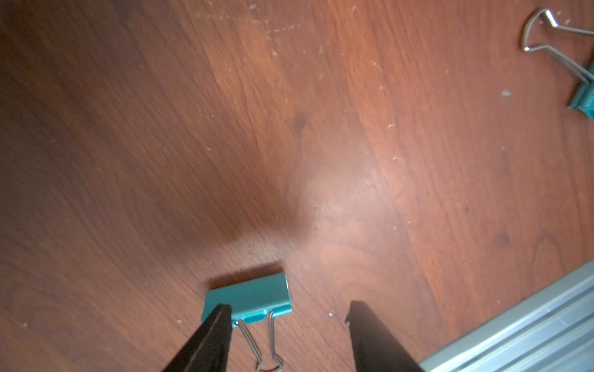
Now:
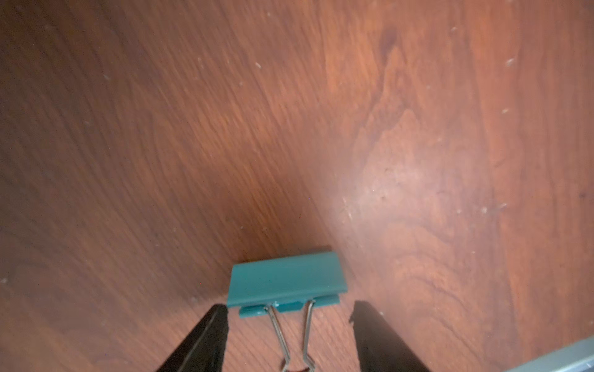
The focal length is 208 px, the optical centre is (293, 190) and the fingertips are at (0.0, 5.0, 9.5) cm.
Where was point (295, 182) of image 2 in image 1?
[248, 225]
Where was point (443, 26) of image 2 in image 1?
[337, 109]
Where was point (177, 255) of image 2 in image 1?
[162, 289]
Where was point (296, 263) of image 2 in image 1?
[255, 285]
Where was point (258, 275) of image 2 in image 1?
[226, 297]
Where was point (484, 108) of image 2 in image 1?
[379, 158]
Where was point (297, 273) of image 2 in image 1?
[255, 293]
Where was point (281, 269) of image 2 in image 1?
[243, 291]
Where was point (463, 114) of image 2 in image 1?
[363, 164]
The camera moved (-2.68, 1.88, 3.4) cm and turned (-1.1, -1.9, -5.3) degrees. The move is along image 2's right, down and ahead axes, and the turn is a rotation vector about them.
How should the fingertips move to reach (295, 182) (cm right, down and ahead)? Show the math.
In image 1: (248, 225)
Lens distortion: small
Without the rotation = (248, 225) rotated by (1.1, 1.9, 5.3) degrees = (252, 217)
Disparity in x = 252 - 295 = -43 px
Pixels from centre = 252 - 293 = -41 px
Depth = (focal length * move right - pixels from centre * move ahead) / disparity = (208 * (-2.68) - (-41) * 3.4) / (-43) = (-557.44 - (-139.4)) / (-43) = -418.04 / (-43) = 9.7 cm
Right of the camera = (x - centre x) * depth / focal length = (295 - 293) * 9.7 / 208 = 0.1 cm
Down from the camera = (y - centre y) * depth / focal length = (182 - 190) * 9.7 / 208 = -0.4 cm
From the fingertips = (right, down, depth) - fingertips = (0.1, -0.4, 9.7) - (0.0, 5.0, 9.5) = (0.1, -5.4, 0.2) cm
Would closing now pinch that exact spot? no
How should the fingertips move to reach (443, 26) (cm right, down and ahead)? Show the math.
In image 1: (337, 109)
Lens distortion: small
Without the rotation = (337, 109) rotated by (1.1, 1.9, 5.3) degrees = (352, 108)
Disparity in x = 352 - 443 = -91 px
Pixels from centre = 352 - 293 = 59 px
Depth = (focal length * move right - pixels from centre * move ahead) / disparity = (208 * (-2.68) - 59 * 3.4) / (-91) = (-557.44 - 200.6) / (-91) = -758.04 / (-91) = 8.3 cm
Right of the camera ≈ 6.0 cm
Down from the camera ≈ -6.2 cm
From the fingertips = (right, down, depth) - fingertips = (6.0, -6.2, 8.3) - (0.0, 5.0, 9.5) = (6.0, -11.2, -1.2) cm
Would closing now pinch that exact spot? no
